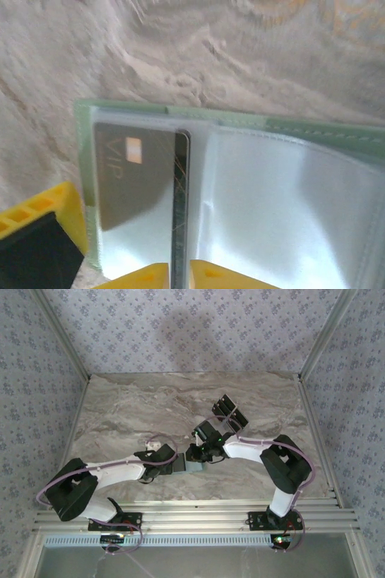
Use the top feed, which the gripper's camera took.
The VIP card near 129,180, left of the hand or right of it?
My answer: left.

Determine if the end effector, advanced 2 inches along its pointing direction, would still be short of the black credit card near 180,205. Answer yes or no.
no

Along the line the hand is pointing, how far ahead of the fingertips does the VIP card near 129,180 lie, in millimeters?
It's 48 millimeters.

